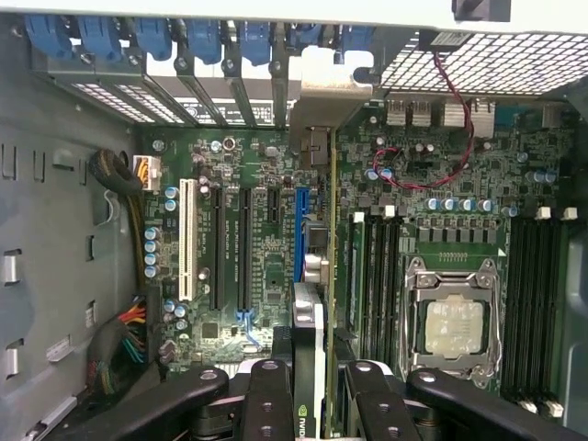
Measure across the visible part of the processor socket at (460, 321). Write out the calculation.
Actual size ≈ 7.6 cm
Edges: (400, 320), (498, 323)
Size in pixels = √((498 − 400)² + (323 − 320)²) = 98 px
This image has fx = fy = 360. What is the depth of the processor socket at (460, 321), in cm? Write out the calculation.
Distance from the camera = focal length × actual size ÷ size in pixels = 360 × 7.6 ÷ 98 = 27.9 cm
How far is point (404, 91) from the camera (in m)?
0.229
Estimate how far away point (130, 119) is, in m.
0.238
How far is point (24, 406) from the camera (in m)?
0.155
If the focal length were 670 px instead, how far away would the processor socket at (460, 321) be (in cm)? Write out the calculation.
Distance from the camera = focal length × actual size ÷ size in pixels = 670 × 7.6 ÷ 98 = 52.0 cm
